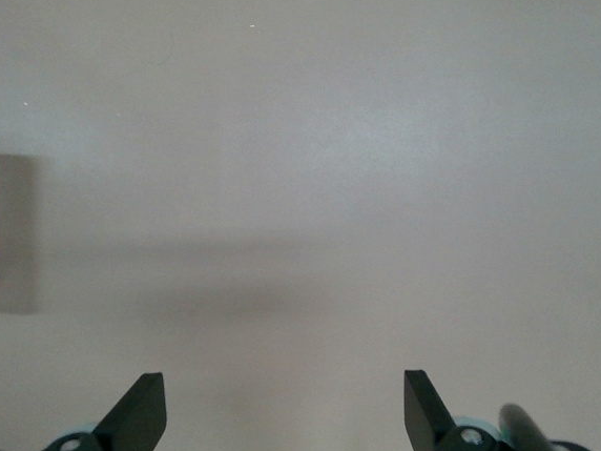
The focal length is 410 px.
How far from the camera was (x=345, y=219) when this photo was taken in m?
0.627

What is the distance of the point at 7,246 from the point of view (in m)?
0.652

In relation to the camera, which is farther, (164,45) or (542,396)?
(542,396)

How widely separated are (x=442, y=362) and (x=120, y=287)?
0.532 meters

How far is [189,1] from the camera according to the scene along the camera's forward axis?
599mm

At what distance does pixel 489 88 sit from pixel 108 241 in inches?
24.71

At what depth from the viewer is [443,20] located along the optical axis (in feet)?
1.928

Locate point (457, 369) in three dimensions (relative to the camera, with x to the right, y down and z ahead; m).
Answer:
(0.255, 0.234, 0.647)

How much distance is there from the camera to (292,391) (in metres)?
0.663

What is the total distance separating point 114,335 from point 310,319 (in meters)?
0.321

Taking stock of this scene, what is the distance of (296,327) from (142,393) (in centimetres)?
52.7

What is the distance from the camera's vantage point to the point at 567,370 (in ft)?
2.101

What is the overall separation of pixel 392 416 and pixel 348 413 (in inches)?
2.88

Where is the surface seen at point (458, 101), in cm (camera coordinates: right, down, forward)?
(23.6, -18.5, 60.0)

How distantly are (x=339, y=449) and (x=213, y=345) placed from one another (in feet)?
0.902

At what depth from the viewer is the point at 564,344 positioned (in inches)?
25.02

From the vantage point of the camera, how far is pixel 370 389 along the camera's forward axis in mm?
657

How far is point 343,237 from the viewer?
2.067 feet

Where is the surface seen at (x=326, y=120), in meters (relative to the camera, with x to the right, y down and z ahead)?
(0.039, -0.158, 0.611)

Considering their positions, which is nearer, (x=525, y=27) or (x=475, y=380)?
(x=525, y=27)

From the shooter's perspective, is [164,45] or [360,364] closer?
[164,45]
